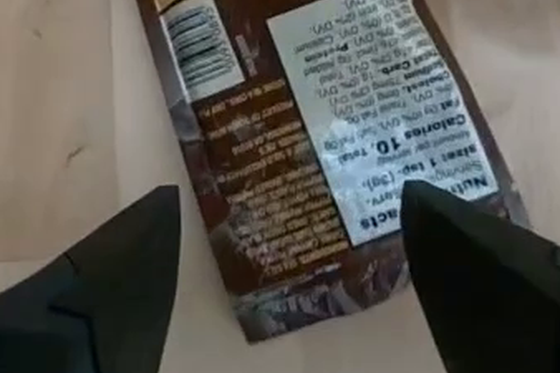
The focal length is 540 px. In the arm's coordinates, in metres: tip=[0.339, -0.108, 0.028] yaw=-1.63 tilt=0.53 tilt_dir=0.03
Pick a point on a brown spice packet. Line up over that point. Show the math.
Brown spice packet: at (322, 101)
Going straight down, the gripper lands at: (281, 207)
Gap right in the image ≈ 0.010 m
Gap up in the image ≈ 0.026 m
Image right, in the arm's axes = (cos(yaw), sin(yaw)) = (cos(-1.63), sin(-1.63)) = (-0.059, -0.998)
Image up, in the arm's axes = (-sin(yaw), cos(yaw)) = (0.998, -0.059)
Move = gap right × image right + gap up × image up = 0.010 × (-0.059, -0.998) + 0.026 × (0.998, -0.059) = (0.025, -0.012) m
Target = tip + move = (0.339, -0.108) + (0.025, -0.012) = (0.364, -0.120) m
Distance to move = √(0.025² + (-0.012)²) = 0.028 m
Lined up before the move (within 0.02 m)? 0.028 ≥ 0.02, so no
